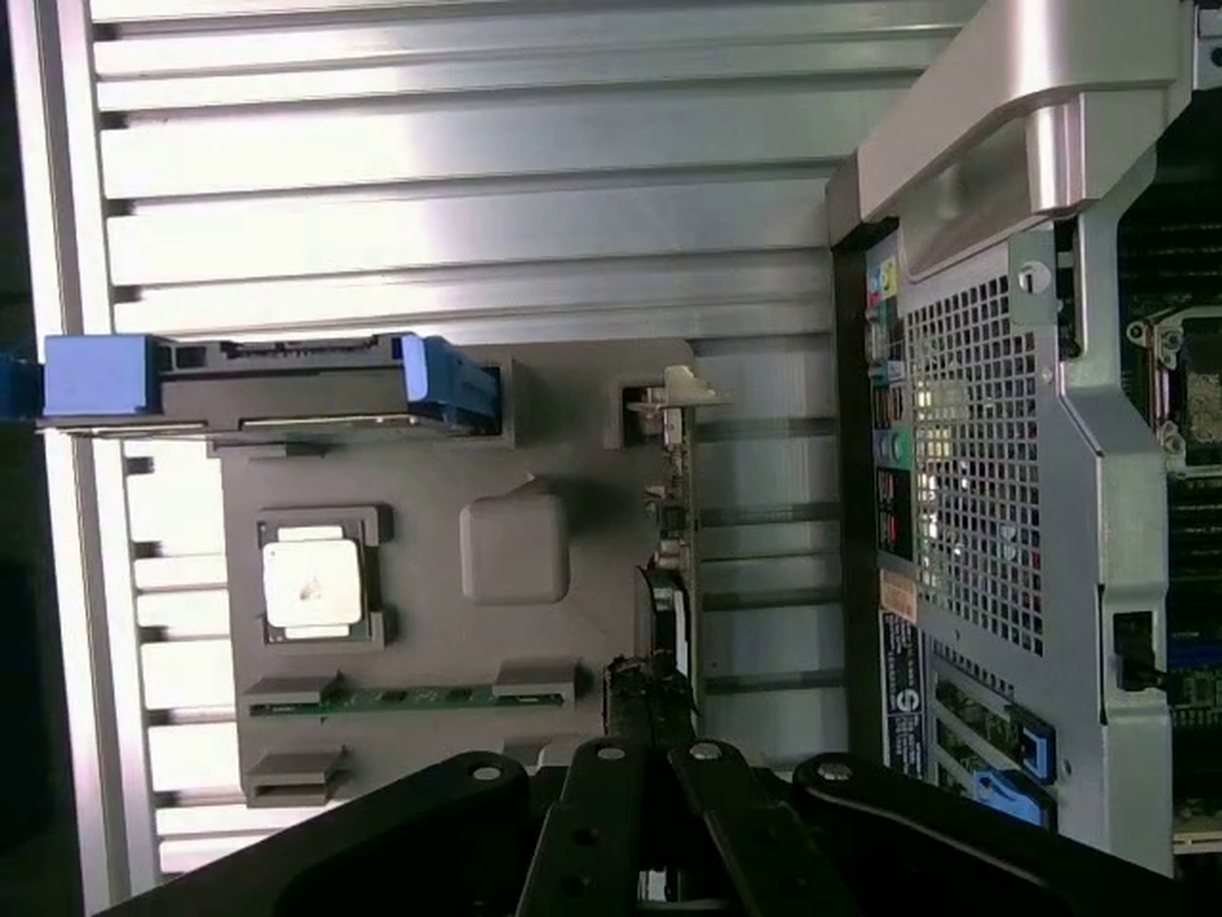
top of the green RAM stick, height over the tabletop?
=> 3.6 cm.
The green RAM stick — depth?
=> 33.3 cm.
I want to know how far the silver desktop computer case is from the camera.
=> 22.0 cm.
